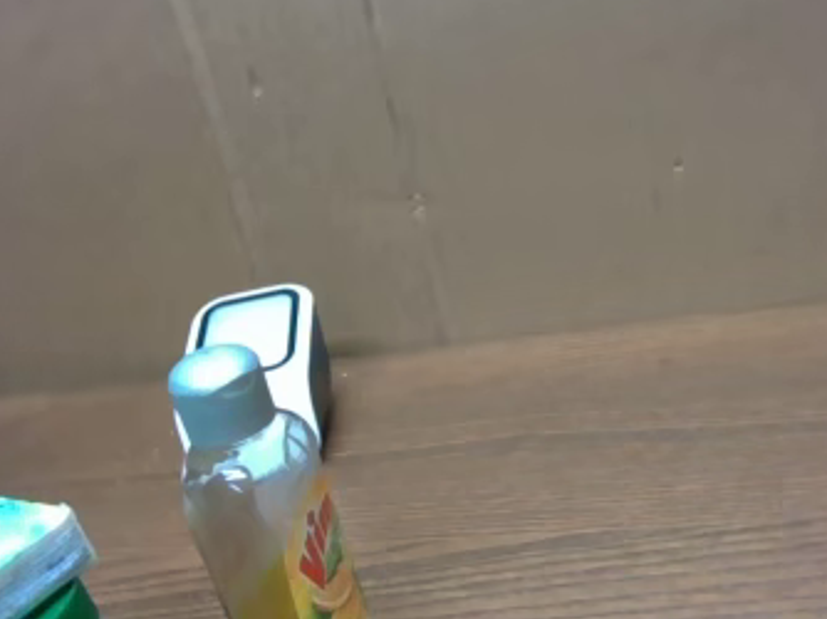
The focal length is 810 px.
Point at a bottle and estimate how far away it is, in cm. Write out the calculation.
Position in the image: (258, 503)
Edges: (210, 575), (339, 531)
Apparent span = sqrt((339 - 210)^2 + (575 - 531)^2) = 136 px
True span ≈ 4.6 cm
Depth = focal length * true span / apparent span = 810 * 4.6 / 136 = 27.4 cm
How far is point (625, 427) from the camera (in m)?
0.489
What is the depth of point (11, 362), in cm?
75.9
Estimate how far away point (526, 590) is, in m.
0.377
